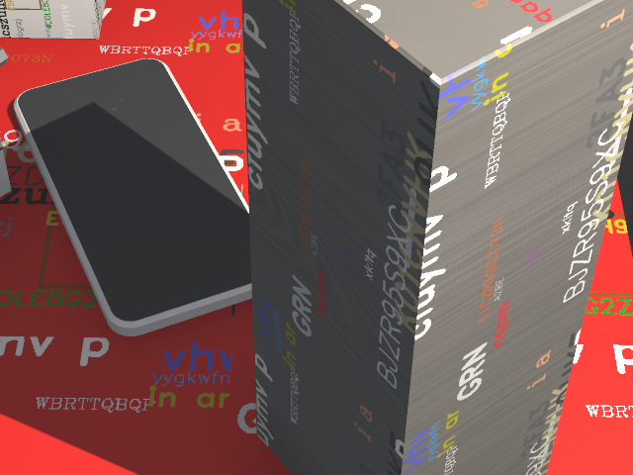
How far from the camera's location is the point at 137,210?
0.56m

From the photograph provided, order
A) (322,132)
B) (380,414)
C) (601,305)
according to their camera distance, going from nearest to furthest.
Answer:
(322,132) → (380,414) → (601,305)

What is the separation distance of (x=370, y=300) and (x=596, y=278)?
0.659ft

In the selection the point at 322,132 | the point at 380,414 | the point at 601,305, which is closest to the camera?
the point at 322,132

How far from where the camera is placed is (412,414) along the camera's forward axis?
15.33 inches

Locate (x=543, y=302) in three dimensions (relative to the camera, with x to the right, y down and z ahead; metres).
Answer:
(0.065, 0.019, 0.399)

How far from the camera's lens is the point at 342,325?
15.56 inches

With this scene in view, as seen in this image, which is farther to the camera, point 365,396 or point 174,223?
point 174,223

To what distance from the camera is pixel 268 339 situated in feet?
1.47

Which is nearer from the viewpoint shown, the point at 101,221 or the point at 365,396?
the point at 365,396

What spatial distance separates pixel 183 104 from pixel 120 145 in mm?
36

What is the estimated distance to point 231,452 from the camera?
492 mm

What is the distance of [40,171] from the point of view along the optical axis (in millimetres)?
587

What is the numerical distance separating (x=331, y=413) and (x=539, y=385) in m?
0.07

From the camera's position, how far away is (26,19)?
25.12 inches

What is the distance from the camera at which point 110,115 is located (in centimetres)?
59.9

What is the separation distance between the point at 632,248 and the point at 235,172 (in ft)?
2.09

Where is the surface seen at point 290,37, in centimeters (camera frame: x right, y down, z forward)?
(-0.6, -4.9, 34.4)

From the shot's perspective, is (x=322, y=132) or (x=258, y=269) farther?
(x=258, y=269)

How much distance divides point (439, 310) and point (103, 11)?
13.72 inches

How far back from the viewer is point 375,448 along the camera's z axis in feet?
1.36

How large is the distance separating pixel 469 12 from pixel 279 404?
19.0 cm

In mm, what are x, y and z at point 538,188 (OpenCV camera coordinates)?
(57, -12, 355)
